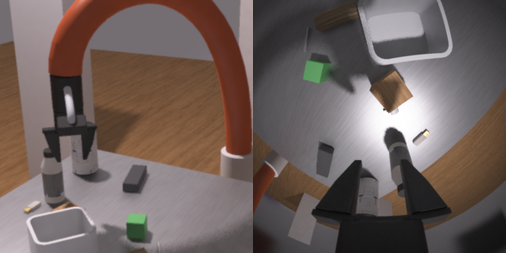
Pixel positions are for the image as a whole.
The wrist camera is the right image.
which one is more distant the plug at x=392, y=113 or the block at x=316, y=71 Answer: The plug
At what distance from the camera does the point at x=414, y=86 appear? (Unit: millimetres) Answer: 219mm
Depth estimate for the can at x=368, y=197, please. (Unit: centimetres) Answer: 26.8cm
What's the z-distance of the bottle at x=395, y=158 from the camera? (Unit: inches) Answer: 9.3in
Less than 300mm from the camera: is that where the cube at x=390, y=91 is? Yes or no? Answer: Yes
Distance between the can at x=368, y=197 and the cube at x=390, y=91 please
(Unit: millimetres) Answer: 250mm
